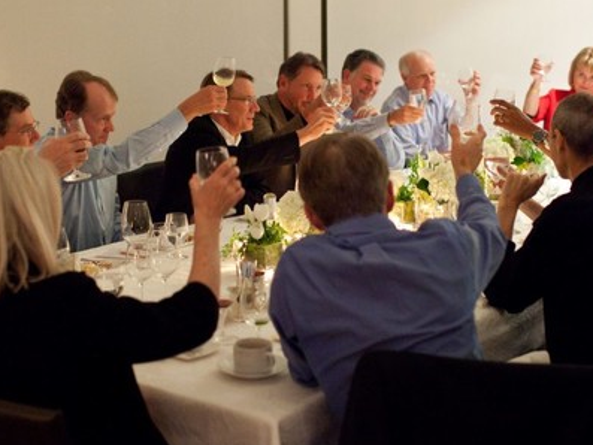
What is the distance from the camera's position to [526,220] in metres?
4.12

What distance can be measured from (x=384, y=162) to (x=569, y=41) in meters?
6.86

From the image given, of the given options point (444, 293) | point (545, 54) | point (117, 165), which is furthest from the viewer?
point (545, 54)

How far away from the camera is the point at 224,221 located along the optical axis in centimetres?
415

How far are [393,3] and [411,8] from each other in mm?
189

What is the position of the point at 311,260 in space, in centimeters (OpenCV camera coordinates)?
(3, 8, 202)

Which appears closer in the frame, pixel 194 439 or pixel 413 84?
pixel 194 439

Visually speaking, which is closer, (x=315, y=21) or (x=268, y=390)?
(x=268, y=390)

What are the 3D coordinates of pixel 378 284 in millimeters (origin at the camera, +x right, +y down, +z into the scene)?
(164, 124, 2010)

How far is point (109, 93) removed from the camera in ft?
12.7

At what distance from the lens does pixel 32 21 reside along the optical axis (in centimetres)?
557

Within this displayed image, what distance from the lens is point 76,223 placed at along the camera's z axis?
385cm

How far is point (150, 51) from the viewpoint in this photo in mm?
6011

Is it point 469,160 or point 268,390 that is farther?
point 469,160

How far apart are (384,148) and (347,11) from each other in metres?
2.12

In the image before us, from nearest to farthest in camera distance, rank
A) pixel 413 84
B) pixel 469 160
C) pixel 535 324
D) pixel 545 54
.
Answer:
pixel 469 160
pixel 535 324
pixel 413 84
pixel 545 54

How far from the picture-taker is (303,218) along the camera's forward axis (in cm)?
317

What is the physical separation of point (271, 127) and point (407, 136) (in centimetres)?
128

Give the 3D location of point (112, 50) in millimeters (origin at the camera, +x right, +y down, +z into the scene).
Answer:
(-1069, -1004, 5843)

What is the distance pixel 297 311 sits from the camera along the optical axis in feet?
6.70

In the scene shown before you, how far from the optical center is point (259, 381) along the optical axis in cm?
218

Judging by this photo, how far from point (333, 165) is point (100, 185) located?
204 cm

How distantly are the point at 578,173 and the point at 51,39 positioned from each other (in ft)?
12.1
